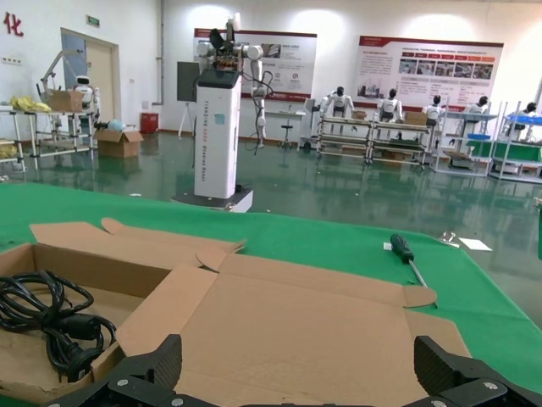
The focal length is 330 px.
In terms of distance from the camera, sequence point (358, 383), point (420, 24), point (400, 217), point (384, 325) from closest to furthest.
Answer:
point (358, 383) → point (384, 325) → point (400, 217) → point (420, 24)

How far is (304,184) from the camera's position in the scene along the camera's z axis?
4.337m

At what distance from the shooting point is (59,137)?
5.033 m

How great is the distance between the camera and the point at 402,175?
5.227m

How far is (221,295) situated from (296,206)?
316.3 centimetres

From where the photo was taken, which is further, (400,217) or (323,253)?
(400,217)

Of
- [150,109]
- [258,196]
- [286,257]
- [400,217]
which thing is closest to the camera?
[286,257]

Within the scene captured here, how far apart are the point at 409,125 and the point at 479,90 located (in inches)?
56.89

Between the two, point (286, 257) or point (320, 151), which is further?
point (320, 151)

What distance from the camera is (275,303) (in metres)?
0.377

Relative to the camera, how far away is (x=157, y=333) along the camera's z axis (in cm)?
30.9

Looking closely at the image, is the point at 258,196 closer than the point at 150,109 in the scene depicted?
Yes

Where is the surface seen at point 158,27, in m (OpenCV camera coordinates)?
(-2.377, -3.705, 6.853)

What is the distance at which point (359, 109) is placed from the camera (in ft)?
20.825

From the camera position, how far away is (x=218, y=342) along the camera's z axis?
0.313m

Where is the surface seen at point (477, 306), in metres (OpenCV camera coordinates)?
(0.308, 0.152, 0.494)

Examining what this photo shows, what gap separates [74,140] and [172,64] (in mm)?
2797

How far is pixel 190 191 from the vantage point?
9.068 feet

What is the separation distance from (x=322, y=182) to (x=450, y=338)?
420.1cm

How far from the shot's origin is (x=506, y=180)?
5.432 metres

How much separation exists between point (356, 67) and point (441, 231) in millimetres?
4154

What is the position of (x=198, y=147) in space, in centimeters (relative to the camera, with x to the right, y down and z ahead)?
(-56.8, -44.0, 254.1)

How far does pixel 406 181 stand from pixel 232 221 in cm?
462.2
